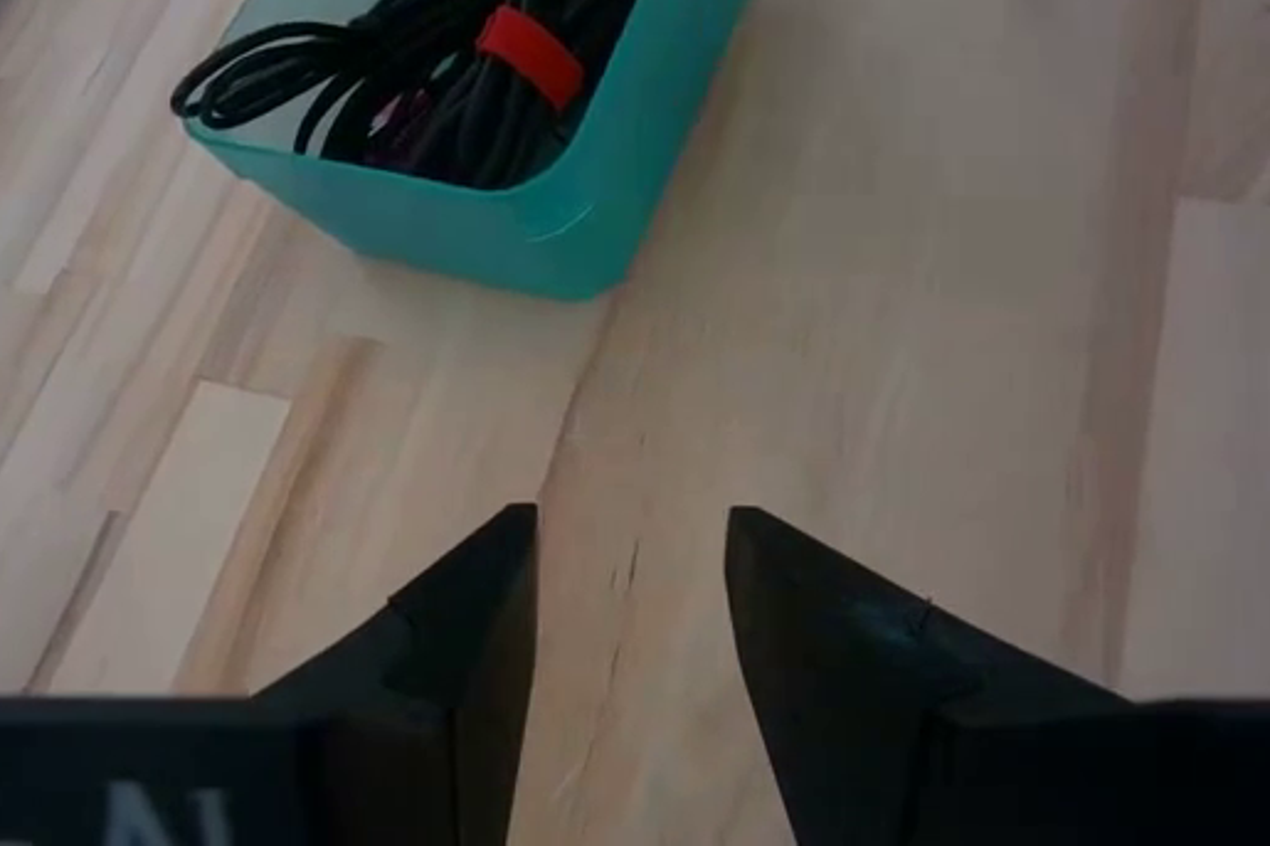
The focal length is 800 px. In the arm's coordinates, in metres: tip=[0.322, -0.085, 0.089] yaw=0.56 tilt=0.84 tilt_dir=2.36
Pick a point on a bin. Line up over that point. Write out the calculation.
Bin: pixel (516, 218)
Going straight down, the gripper lands at: (713, 662)
Offset right in the image ~ -0.033 m
Offset up in the image ~ 0.095 m
Image right, in the arm's axes = (cos(yaw), sin(yaw)) = (cos(0.56), sin(0.56)) = (0.847, 0.531)
Image up, in the arm's axes = (-sin(yaw), cos(yaw)) = (-0.531, 0.847)
Move = offset right * image right + offset up * image up = -0.033 * (0.847, 0.531) + 0.095 * (-0.531, 0.847) = (-0.078, 0.063) m
Target = tip + move = (0.322, -0.085) + (-0.078, 0.063) = (0.244, -0.022) m
Length of the move = sqrt((-0.078)**2 + 0.063**2) = 0.100 m
Lined up to begin with (within 0.02 m)? 0.100 >= 0.02, so no
